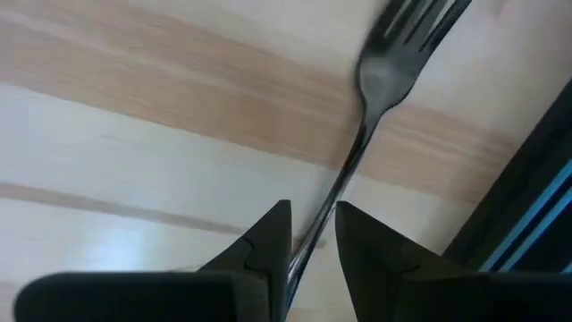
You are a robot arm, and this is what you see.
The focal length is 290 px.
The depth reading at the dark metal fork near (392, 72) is 10.3 centimetres.
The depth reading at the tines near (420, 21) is 9.7 centimetres.
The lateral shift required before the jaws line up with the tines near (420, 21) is 3.4 centimetres right.
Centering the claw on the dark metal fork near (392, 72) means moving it 2.7 centimetres right and 4.9 centimetres up.
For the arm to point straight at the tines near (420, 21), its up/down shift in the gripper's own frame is 6.6 centimetres up.
